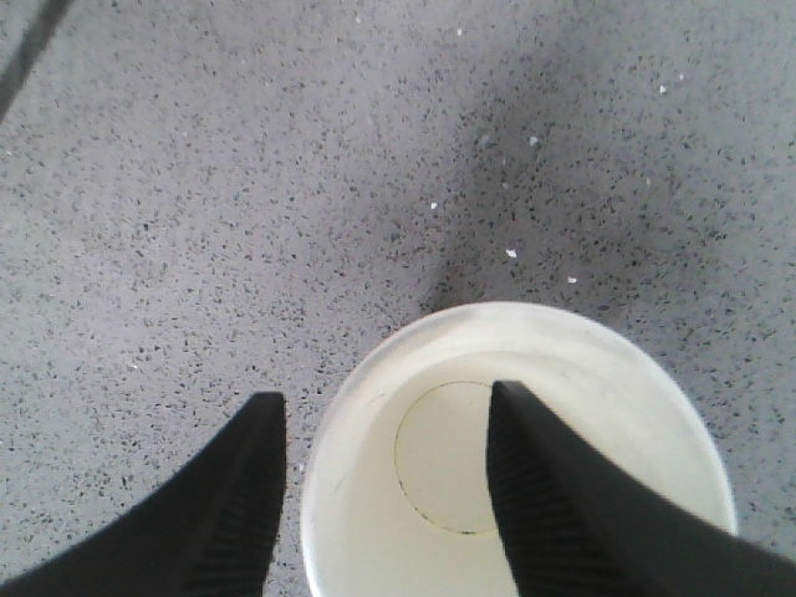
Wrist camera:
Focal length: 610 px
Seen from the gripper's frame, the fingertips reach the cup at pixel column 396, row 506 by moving zero inches right, four inches down and three inches forward.
